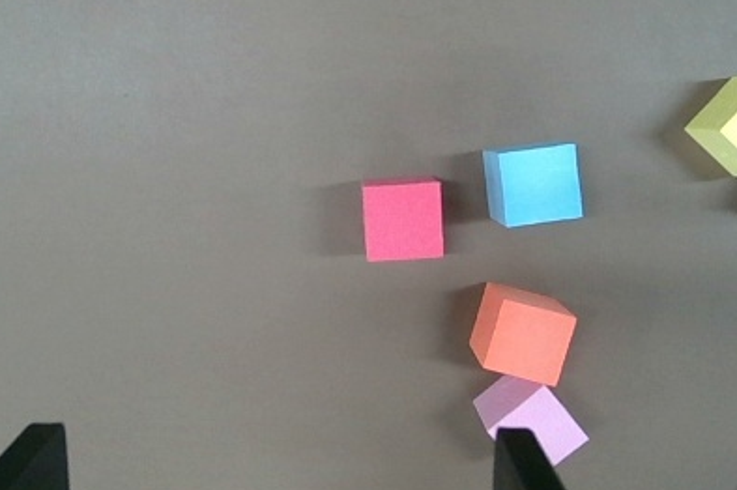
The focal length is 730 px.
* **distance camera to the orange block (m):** 0.58
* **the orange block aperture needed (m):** 0.08
